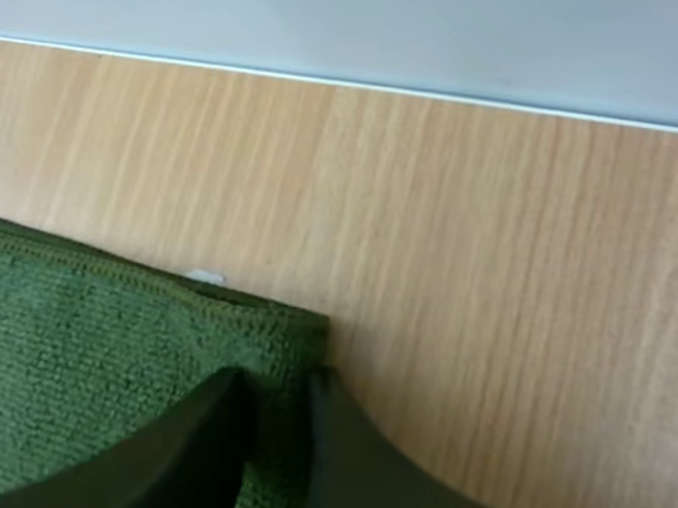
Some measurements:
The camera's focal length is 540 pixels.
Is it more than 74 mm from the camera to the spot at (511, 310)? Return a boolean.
True

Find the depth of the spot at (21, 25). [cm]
~17.6 cm.

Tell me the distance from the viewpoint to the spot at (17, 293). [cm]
~14.5 cm.

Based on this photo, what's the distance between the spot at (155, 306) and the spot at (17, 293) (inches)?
~1.7 in.

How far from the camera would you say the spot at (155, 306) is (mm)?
~134 mm.

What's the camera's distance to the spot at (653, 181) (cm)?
~11.3 cm.

